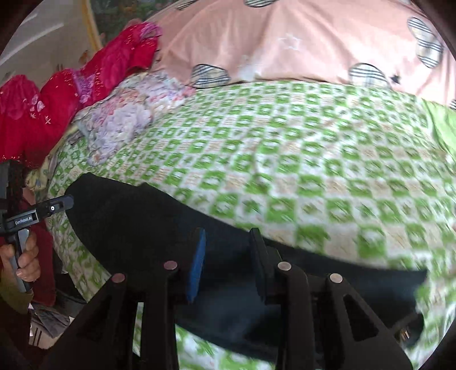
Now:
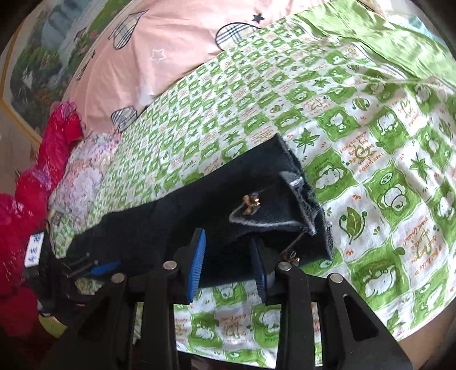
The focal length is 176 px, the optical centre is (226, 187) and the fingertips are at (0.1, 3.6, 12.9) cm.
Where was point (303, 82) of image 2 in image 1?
[427, 196]
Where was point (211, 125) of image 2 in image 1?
[334, 168]
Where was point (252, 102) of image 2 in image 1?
[382, 178]
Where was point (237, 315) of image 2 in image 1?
out of view
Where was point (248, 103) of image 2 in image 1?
[377, 174]
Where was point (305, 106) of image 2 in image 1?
[427, 230]
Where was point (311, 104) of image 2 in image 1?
[430, 229]
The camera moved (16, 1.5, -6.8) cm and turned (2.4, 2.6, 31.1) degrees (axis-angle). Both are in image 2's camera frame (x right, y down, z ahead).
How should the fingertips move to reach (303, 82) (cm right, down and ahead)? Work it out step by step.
Match in image 1: (427, 196)
Lens distortion: too large to triangulate
Estimated depth ≈ 21.7 cm
Right of the camera ≈ 12.1 cm
Down from the camera ≈ -16.3 cm
Offset = (right, down, depth) − fingertips = (12.1, -16.3, 21.7) − (0.1, 3.6, 12.9) = (12.0, -19.9, 8.8) cm
Would closing now pinch that exact spot? no
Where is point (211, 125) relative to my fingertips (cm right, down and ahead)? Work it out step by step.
Match in image 1: (334, 168)
Lens distortion: too large to triangulate
Estimated depth ≈ 32.7 cm
Right of the camera ≈ -2.9 cm
Down from the camera ≈ -12.2 cm
Offset = (right, down, depth) − fingertips = (-2.9, -12.2, 32.7) − (0.1, 3.6, 12.9) = (-3.0, -15.8, 19.8) cm
Would closing now pinch that exact spot? no
